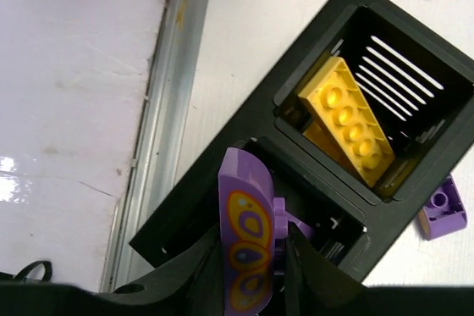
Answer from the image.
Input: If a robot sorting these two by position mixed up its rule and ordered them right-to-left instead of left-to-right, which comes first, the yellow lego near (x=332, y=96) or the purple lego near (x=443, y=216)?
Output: The purple lego.
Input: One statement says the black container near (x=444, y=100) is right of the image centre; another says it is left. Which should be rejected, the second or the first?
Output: The second.
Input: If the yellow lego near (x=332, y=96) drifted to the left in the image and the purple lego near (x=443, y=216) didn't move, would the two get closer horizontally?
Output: No.
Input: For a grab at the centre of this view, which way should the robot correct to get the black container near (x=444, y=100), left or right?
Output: Right.
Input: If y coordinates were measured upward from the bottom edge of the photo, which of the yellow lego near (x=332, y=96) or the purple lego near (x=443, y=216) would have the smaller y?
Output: The purple lego.
